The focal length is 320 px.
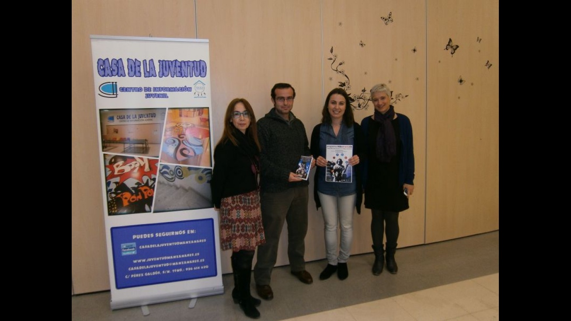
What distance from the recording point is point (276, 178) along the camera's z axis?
265 cm

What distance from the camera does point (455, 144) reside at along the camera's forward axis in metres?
4.01

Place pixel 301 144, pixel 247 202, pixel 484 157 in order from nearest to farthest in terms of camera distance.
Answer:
pixel 247 202 → pixel 301 144 → pixel 484 157

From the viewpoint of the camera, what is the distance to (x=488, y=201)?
4.28 m

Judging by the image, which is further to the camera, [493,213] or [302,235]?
[493,213]

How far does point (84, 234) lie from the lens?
2.90 metres

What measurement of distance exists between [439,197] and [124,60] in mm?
3671

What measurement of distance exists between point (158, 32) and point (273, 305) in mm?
2561

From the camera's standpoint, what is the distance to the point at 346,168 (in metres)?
2.86

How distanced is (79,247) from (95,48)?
1.75 metres

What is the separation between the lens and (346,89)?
3473 mm

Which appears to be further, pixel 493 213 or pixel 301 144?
pixel 493 213

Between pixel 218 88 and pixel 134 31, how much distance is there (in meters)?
0.86

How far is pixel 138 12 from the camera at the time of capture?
284 cm

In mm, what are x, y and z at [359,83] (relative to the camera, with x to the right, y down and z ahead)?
(803, -838, 3520)

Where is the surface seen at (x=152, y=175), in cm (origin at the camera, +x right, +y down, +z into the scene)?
(-105, 12, 255)

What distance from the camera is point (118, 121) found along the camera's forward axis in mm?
2475

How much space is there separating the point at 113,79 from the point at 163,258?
1.44 m

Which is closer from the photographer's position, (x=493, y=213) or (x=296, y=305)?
(x=296, y=305)

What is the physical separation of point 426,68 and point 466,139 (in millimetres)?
1066

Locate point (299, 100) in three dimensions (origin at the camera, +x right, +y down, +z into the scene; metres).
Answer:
(0.14, -0.61, 3.34)

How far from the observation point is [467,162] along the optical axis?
4.10m

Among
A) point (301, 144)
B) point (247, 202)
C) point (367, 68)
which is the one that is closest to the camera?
point (247, 202)
